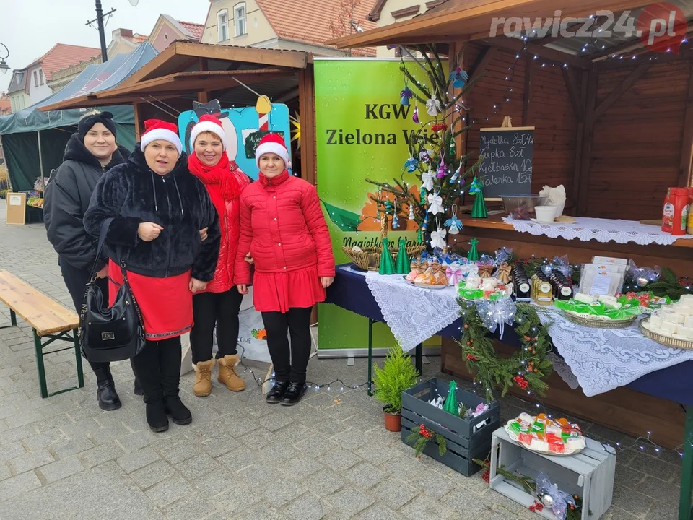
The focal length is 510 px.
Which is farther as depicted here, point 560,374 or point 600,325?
point 560,374

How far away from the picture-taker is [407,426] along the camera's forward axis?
2.90m

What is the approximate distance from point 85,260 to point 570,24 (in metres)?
3.56

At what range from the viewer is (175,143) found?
2918 mm

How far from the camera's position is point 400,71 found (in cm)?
375

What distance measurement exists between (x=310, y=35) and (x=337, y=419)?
56.1 feet

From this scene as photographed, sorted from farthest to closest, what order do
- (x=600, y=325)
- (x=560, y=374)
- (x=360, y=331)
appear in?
1. (x=360, y=331)
2. (x=560, y=374)
3. (x=600, y=325)

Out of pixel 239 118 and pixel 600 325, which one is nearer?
pixel 600 325

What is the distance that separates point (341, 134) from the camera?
3893 mm

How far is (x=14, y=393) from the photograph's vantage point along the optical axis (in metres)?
3.74

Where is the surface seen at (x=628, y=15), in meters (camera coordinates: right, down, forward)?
(1.81, -1.57, 3.25)

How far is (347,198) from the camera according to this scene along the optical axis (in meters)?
4.01

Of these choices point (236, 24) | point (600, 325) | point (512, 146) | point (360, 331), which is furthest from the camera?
point (236, 24)

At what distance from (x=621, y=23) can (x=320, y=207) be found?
2416 millimetres

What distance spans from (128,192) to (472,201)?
2327 millimetres

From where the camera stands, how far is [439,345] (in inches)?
168

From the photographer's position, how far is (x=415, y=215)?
348cm

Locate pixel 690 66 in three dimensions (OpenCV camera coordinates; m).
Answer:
(2.86, -1.61, 4.20)

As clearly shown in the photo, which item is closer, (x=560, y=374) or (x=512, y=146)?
(x=560, y=374)

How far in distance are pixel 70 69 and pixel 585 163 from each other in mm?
30356

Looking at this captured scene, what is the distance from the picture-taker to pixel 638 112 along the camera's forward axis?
15.0ft

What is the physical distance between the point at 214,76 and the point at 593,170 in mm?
3629

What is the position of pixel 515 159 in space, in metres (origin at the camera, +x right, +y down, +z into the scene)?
(1.20, -0.71, 3.60)
